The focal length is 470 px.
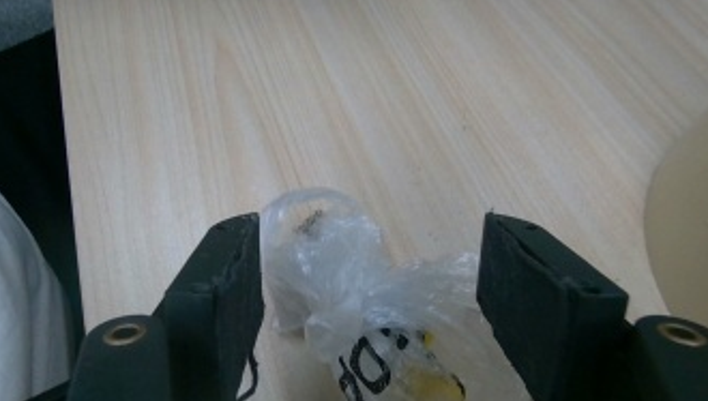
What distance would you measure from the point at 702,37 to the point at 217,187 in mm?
214

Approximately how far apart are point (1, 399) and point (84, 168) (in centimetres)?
8.5

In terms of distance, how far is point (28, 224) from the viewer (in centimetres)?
22.3

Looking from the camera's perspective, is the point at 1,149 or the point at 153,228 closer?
the point at 153,228

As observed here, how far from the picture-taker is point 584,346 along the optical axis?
0.228 ft

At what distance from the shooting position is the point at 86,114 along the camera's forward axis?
18.0 cm

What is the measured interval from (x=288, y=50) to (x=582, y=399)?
0.172 m

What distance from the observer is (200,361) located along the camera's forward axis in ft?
0.220

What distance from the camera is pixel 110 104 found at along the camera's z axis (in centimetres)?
18.4

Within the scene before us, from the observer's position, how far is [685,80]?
198 mm

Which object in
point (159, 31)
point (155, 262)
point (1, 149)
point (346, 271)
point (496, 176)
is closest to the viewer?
point (346, 271)

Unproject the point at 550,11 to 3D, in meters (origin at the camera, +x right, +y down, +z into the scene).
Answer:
(0.088, -0.085, 0.217)

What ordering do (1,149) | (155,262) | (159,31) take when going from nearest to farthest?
(155,262)
(159,31)
(1,149)

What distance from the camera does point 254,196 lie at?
0.164 metres

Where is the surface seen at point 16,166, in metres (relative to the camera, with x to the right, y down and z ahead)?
(-0.181, -0.019, 0.240)

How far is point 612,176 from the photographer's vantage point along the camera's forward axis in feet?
0.569

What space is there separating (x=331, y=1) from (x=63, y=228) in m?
0.170

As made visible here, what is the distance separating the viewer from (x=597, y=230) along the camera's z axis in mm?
162

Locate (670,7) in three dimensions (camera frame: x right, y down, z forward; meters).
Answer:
(0.142, -0.087, 0.219)

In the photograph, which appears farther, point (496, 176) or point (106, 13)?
point (106, 13)

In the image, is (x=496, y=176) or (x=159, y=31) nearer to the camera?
(x=496, y=176)

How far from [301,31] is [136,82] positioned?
0.074 meters

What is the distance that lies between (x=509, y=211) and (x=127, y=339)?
134 mm
